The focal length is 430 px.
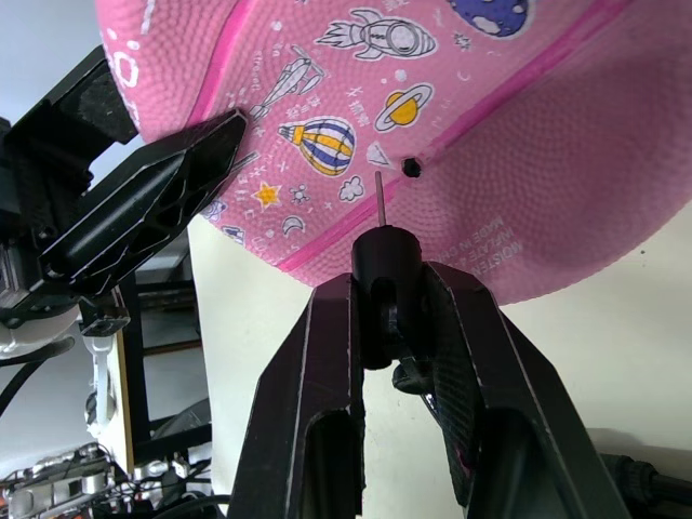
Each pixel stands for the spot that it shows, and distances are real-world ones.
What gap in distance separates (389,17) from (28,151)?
5.16 inches

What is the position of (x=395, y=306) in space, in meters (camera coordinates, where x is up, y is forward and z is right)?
(-0.010, 0.088, 0.010)

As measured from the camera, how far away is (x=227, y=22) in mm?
101

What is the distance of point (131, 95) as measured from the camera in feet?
0.373

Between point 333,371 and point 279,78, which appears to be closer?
point 333,371

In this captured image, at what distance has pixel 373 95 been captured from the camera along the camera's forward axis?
0.122 metres

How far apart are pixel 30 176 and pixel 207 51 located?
0.273 feet

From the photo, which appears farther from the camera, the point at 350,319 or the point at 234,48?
the point at 234,48

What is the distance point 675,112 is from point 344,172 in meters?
0.087

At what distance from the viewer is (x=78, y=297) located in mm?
134

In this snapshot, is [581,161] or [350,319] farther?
[581,161]

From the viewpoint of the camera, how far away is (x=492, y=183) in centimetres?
12.4

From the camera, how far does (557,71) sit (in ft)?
0.349

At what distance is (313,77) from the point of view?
11.8cm

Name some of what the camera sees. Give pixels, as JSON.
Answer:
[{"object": "needle", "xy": [380, 199]}]

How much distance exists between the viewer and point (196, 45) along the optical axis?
0.104 m

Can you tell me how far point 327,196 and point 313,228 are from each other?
1.4cm

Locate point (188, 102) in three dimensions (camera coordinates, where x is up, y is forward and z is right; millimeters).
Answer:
(42, 114, -43)
